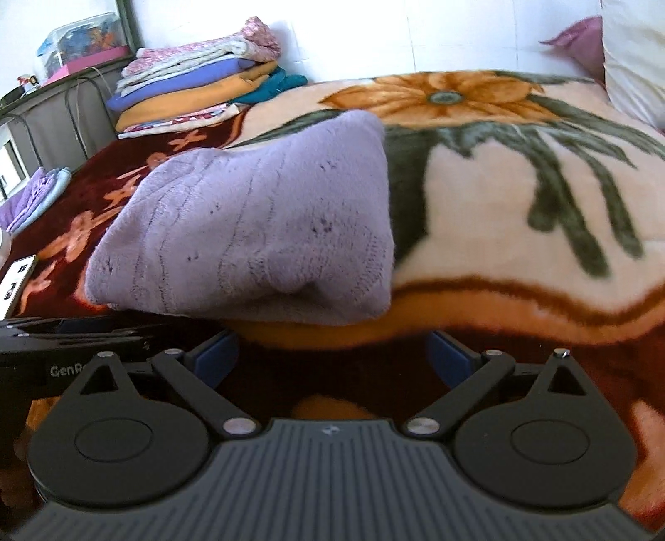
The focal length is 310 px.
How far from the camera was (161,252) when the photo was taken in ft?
0.585

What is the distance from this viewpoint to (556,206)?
0.665ft

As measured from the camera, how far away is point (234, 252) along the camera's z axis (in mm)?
154

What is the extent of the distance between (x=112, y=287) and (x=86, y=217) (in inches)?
13.93

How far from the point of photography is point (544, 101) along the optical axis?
462 millimetres

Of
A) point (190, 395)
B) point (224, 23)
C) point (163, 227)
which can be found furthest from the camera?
point (224, 23)

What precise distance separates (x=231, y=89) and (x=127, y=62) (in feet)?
1.764

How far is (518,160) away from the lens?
251 millimetres

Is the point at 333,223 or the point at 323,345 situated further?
the point at 323,345

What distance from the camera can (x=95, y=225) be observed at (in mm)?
359

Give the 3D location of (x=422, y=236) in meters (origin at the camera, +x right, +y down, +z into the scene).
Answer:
(0.063, -0.017, 0.210)

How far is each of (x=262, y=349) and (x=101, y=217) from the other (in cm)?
39.2

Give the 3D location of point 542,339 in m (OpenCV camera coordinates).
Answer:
(0.120, 0.045, 0.144)

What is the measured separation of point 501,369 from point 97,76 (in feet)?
3.586

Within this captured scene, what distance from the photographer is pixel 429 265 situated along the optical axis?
7.49 inches

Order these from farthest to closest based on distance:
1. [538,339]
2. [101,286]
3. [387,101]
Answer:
1. [387,101]
2. [101,286]
3. [538,339]

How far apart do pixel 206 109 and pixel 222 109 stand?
4.9 centimetres

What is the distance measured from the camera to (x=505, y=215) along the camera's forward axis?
205mm

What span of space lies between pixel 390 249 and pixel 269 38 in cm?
81.2

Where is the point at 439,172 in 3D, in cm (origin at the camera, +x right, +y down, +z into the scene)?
(9.7, -7.9, 26.0)

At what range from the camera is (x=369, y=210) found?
15.4 centimetres

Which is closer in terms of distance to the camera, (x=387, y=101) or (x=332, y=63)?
(x=387, y=101)

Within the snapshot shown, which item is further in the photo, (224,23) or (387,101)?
(224,23)
